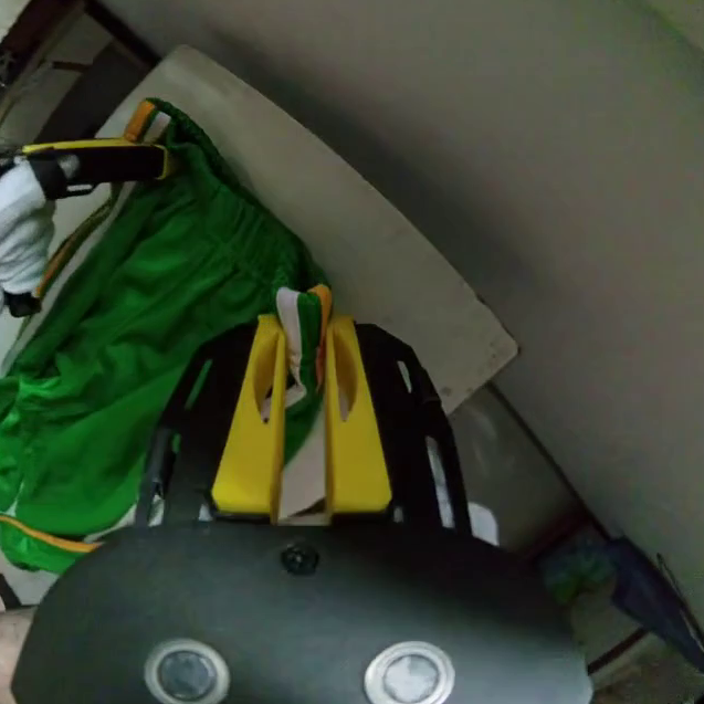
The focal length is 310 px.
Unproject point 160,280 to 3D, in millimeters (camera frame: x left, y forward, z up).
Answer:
(135, 189, 49)

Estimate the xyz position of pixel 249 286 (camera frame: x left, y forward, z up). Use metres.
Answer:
(0.064, 0.185, 0.041)

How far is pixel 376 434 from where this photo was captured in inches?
3.00

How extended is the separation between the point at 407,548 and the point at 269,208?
0.634ft

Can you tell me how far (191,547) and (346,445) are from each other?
0.041 metres

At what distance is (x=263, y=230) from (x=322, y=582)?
18.0 centimetres

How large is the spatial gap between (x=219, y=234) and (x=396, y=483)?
0.600 feet

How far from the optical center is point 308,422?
0.185 meters

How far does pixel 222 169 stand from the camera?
0.177m

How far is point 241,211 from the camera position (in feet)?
0.573

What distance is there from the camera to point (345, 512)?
2.44 inches

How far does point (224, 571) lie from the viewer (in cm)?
4.3

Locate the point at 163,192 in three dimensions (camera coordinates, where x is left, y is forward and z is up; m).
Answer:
(0.142, 0.186, 0.119)

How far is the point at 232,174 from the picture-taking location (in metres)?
0.182

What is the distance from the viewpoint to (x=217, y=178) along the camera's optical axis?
17.6cm

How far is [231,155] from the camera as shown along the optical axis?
0.605ft

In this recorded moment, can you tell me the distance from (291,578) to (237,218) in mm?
191
